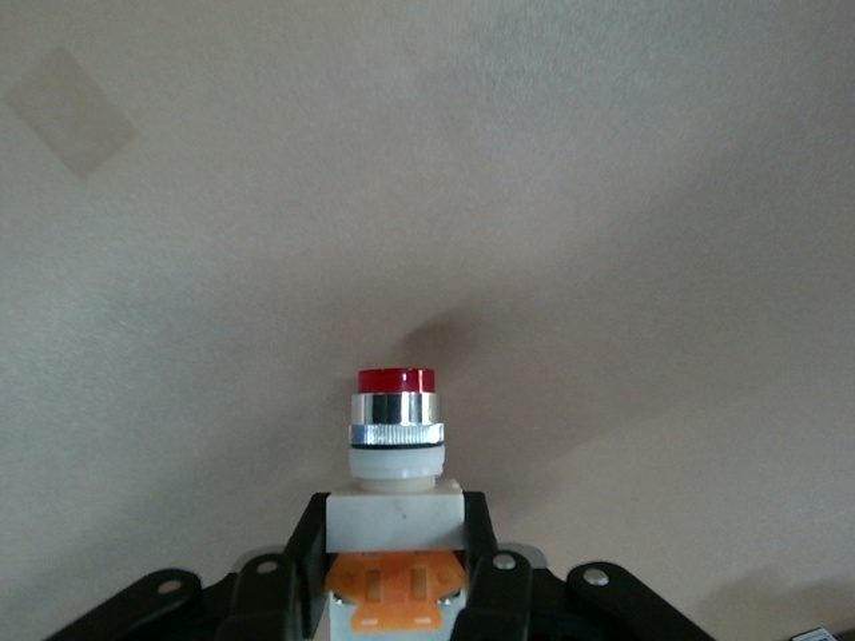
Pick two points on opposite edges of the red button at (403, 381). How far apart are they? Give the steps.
Physical span ≈ 2.1 cm
Edge pixels: (358, 381), (433, 381)
Span in pixels = 433 - 358 = 75 px
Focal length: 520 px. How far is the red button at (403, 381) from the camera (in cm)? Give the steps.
Distance = focal length · physical span / span in pixels = 520 · 2.1 / 75 = 14.6 cm
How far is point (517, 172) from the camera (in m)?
0.161
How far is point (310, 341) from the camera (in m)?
0.170
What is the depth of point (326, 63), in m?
0.149
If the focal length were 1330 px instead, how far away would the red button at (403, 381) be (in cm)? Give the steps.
Distance = focal length · physical span / span in pixels = 1330 · 2.1 / 75 = 37.2 cm
